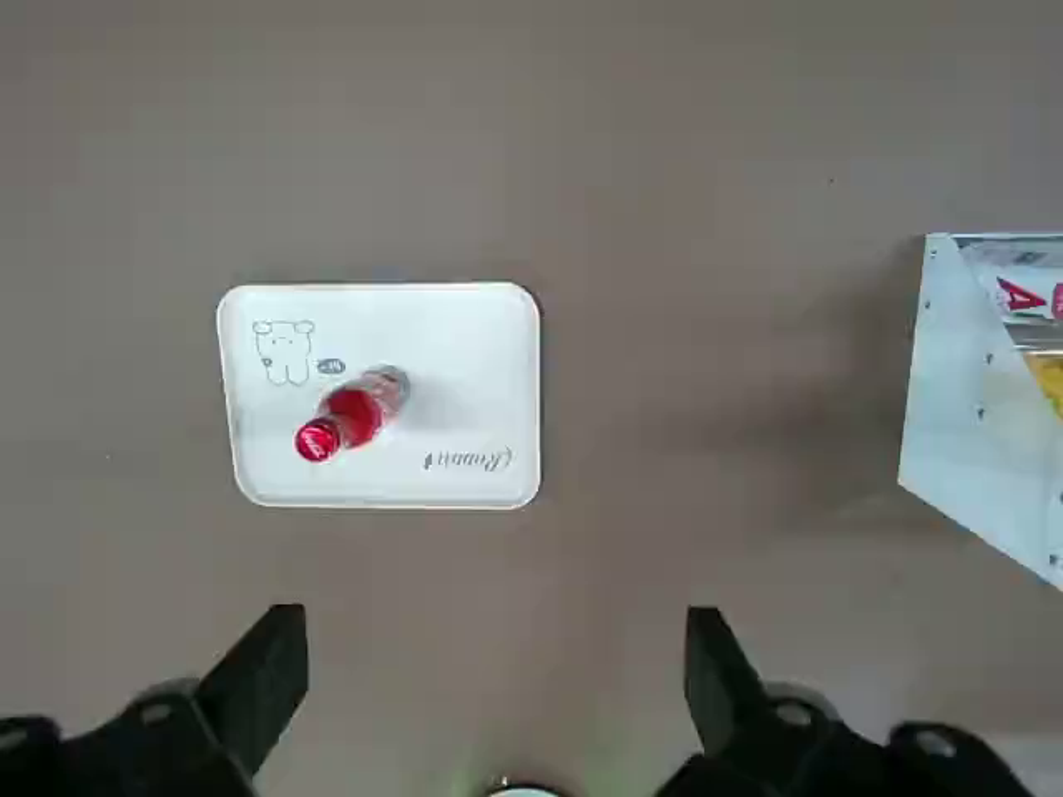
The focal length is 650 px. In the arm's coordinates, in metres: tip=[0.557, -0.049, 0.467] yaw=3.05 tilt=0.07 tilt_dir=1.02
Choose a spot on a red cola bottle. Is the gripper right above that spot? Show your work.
Red cola bottle: at (346, 417)
Where the gripper would land: (549, 367)
Offset right in the image ≈ -0.149 m
Offset up in the image ≈ -0.019 m
Image right, in the arm's axes = (cos(yaw), sin(yaw)) = (cos(3.05), sin(3.05)) = (-0.996, 0.091)
Image up, in the arm's axes = (-sin(yaw), cos(yaw)) = (-0.091, -0.996)
Move = offset right × image right + offset up × image up = -0.149 × (-0.996, 0.091) + (-0.019) × (-0.091, -0.996) = (0.150, 0.005) m
Target = tip + move = (0.557, -0.049) + (0.150, 0.005) = (0.707, -0.044) m
Distance to move = √(0.150² + 0.005²) = 0.150 m
Lined up (within 0.02 m)? 0.150 ≥ 0.02, so no
